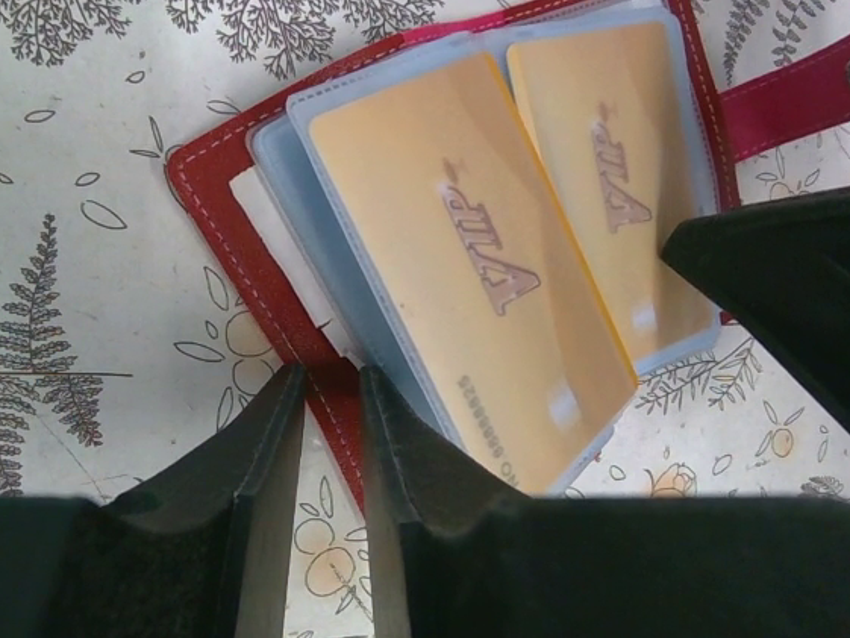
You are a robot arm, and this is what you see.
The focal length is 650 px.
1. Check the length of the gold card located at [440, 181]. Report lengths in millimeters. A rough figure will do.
91 mm
